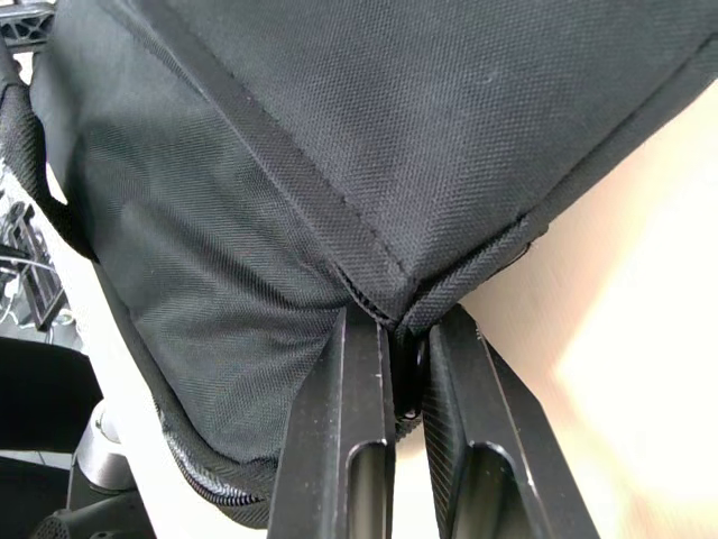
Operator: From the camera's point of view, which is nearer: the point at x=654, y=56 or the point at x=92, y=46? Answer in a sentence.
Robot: Of the point at x=654, y=56 and the point at x=92, y=46, the camera is closer to the point at x=654, y=56.
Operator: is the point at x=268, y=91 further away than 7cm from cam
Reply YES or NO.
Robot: YES
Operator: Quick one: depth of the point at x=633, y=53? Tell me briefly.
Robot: The depth at the point at x=633, y=53 is 7.4cm.
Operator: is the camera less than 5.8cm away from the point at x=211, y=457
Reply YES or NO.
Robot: NO
